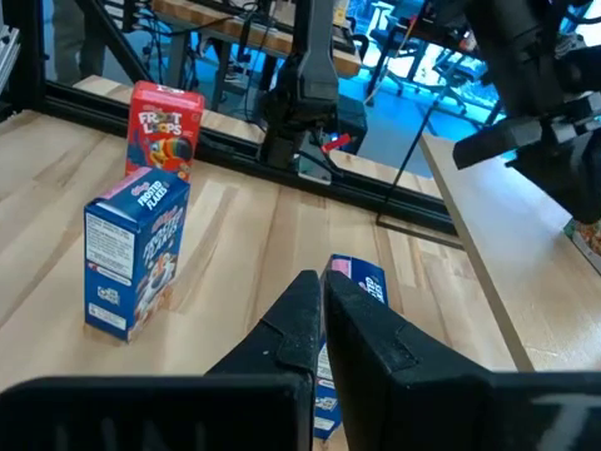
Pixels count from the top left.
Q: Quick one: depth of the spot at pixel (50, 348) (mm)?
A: Depth: 298 millimetres.
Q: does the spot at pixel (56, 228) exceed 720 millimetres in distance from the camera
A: no
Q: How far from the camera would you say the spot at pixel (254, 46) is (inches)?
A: 56.3 inches or so.
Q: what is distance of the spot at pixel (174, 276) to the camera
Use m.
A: The depth is 0.373 metres.
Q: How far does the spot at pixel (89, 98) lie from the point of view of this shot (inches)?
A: Roughly 23.3 inches from the viewpoint.
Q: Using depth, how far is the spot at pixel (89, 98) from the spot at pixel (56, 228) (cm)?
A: That's roughly 28.3 centimetres.
